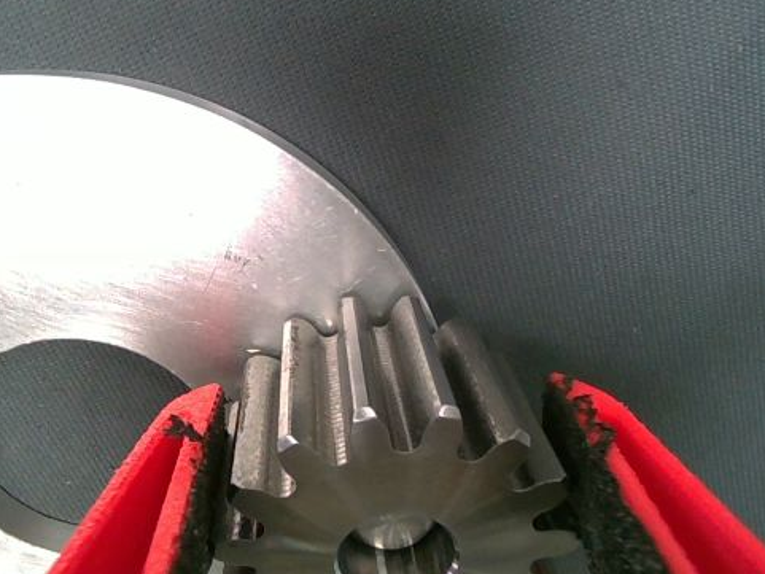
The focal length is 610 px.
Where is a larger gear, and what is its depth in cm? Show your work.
Position in the image: (376, 458)
Edge pixels: (232, 458), (555, 458)
Size in pixels = 555 - 232 = 323 px
Actual size ≈ 4.2 cm
Depth = focal length · actual size / size in pixels = 610 · 4.2 / 323 = 7.9 cm
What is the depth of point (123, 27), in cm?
9.2
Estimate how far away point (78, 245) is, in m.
0.097
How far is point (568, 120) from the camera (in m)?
0.103
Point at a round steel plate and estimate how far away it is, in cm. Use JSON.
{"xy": [134, 244], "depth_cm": 9.8}
